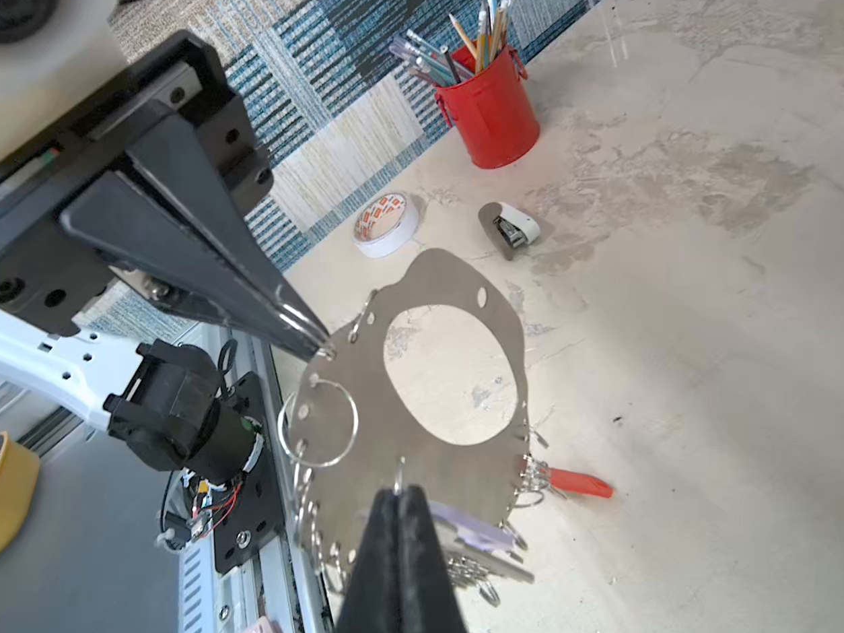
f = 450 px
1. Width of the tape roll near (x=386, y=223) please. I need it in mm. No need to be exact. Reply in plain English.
It measures about 84 millimetres.
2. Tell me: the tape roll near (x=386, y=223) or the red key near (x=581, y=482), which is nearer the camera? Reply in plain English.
Going with the red key.
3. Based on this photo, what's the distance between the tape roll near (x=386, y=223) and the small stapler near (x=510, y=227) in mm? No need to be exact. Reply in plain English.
Roughly 173 millimetres.
